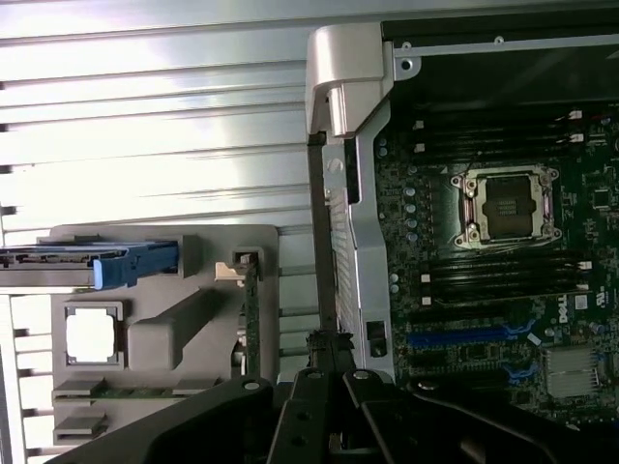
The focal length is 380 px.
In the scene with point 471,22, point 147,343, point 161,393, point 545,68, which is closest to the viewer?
point 471,22

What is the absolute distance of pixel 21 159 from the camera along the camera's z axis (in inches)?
14.48

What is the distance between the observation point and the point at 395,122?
343mm

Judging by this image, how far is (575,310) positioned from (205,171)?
14.84 inches

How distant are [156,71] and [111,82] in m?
0.045

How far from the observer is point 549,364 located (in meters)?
0.350

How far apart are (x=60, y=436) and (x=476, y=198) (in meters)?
0.438

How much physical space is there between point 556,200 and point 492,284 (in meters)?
0.099

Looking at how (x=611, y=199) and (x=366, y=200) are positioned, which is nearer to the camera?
(x=366, y=200)

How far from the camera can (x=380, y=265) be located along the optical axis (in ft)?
0.662

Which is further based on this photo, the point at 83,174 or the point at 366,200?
the point at 83,174

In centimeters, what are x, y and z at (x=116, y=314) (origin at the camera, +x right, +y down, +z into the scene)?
(-17.8, 7.3, 35.2)

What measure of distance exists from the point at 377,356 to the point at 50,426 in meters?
0.363

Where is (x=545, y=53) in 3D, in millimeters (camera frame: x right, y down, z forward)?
(135, -105, 215)

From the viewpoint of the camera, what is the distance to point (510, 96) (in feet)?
1.049

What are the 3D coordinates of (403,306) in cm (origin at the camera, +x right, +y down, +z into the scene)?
(8.8, 6.5, 35.3)

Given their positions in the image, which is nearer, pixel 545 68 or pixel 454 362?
pixel 545 68

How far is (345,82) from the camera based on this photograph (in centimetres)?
20.1

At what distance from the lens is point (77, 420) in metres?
0.356

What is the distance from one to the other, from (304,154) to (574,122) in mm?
245

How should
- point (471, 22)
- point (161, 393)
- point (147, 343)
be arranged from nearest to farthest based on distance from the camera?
point (471, 22) < point (147, 343) < point (161, 393)

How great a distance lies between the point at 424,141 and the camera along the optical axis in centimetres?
33.9

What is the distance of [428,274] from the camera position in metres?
0.335
